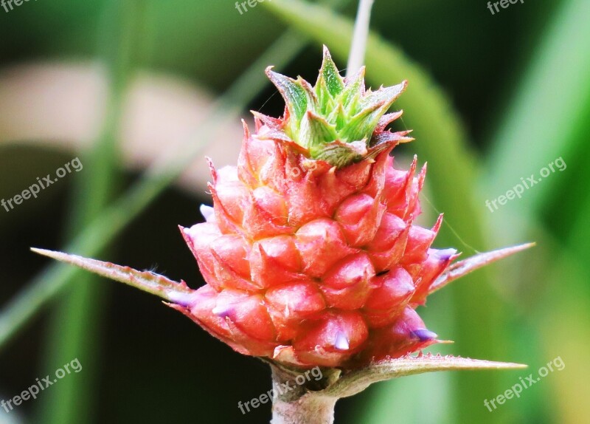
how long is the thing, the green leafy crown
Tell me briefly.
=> 2.3 cm, roughly.
